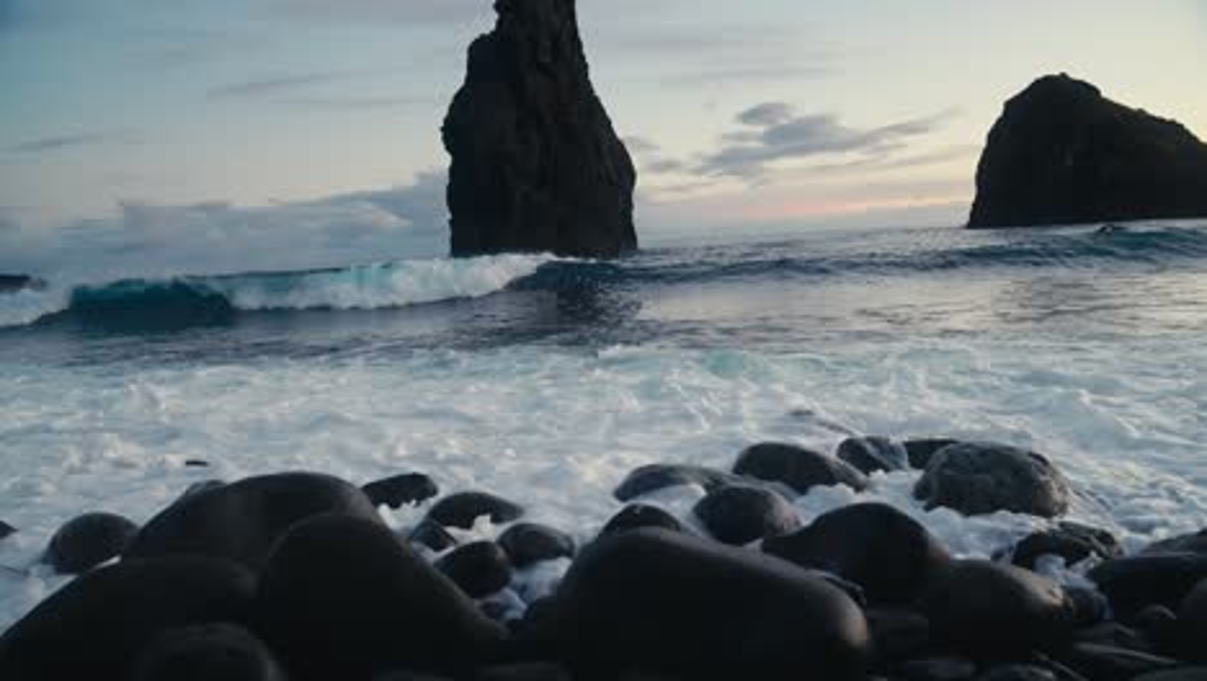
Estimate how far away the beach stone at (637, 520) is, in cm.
407.0
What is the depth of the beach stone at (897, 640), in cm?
318.8
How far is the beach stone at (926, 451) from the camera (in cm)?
539.5
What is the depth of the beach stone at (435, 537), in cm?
420.7
